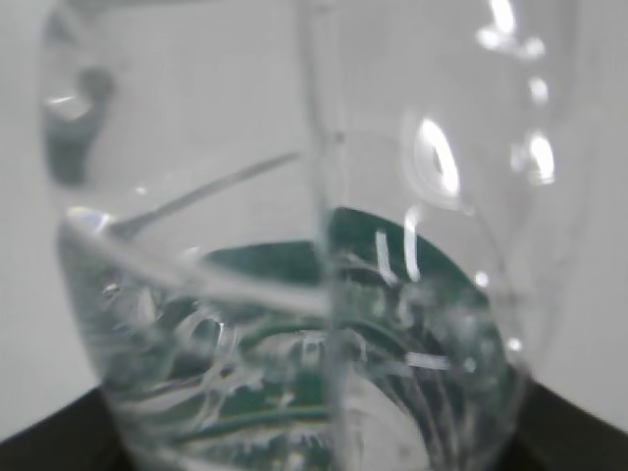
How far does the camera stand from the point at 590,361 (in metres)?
0.288

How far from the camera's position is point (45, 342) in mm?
296

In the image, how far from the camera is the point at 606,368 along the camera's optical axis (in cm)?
28.6

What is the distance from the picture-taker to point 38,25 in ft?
1.069

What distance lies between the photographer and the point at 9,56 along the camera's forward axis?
29.3 centimetres

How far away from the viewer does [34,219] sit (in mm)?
301

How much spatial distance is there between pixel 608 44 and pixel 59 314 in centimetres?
38.8

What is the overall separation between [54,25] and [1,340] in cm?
20.9

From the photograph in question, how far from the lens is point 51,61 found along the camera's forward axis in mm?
324

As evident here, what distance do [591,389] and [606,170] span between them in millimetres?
132

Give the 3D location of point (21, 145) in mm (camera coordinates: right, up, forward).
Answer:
(-180, 44, 296)

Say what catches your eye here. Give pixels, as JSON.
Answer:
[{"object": "bottle", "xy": [293, 245]}]

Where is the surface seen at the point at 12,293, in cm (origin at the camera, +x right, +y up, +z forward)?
(-17.0, -4.3, 27.1)

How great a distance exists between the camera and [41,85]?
12.61 inches
